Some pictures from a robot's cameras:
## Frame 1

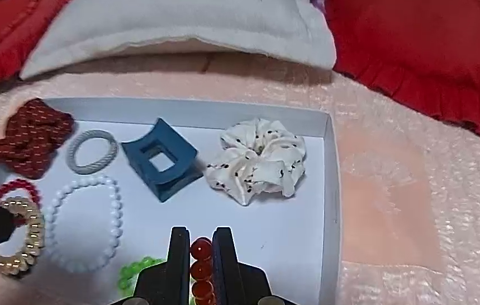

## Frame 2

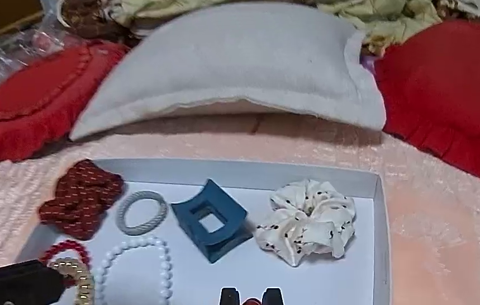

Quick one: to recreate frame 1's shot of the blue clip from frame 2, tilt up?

no

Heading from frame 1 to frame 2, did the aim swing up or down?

up

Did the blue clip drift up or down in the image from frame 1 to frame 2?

down

